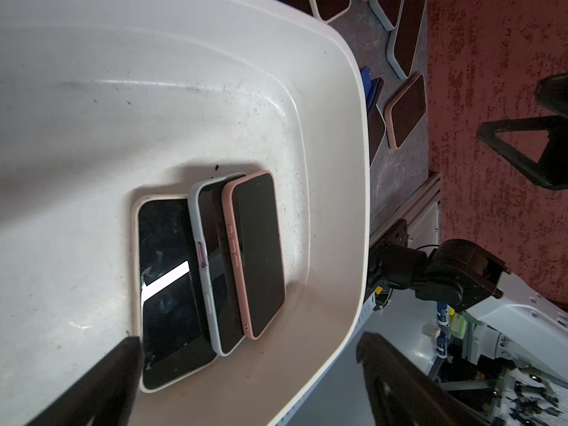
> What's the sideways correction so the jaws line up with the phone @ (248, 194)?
left: 0.003 m
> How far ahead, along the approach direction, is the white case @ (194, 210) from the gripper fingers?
0.100 m
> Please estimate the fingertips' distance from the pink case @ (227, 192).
0.122 m
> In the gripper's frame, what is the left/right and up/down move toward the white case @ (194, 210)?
left: 0.044 m and up: 0.006 m
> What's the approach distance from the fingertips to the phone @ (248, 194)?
0.136 m
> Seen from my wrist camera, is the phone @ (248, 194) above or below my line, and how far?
up: 0.004 m
